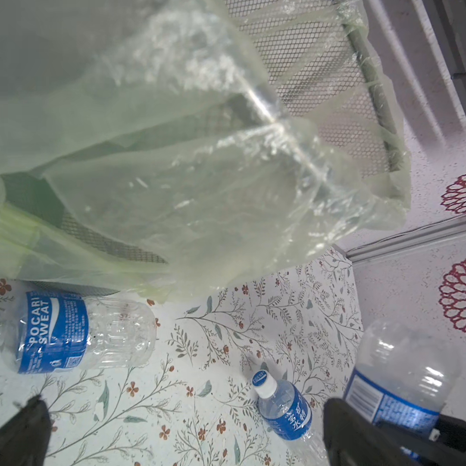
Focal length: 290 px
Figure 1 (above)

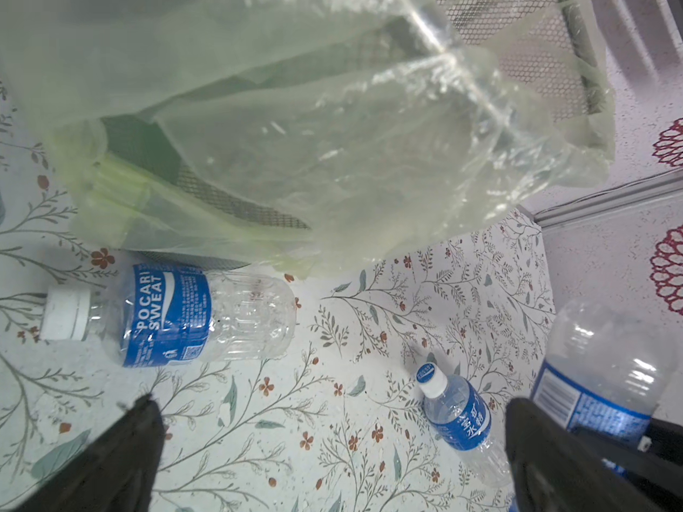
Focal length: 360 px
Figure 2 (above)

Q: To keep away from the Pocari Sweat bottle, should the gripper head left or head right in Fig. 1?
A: Right
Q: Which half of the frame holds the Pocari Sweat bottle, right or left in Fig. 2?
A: Left
